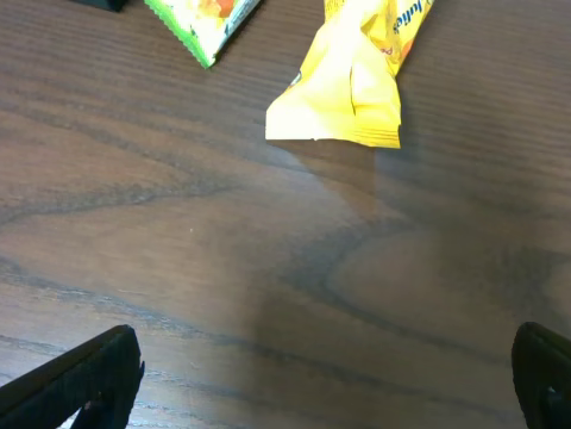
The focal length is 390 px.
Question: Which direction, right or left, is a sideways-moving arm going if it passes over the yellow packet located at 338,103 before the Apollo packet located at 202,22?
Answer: Left.

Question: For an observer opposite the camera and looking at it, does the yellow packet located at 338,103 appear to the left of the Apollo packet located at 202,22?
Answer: Yes.

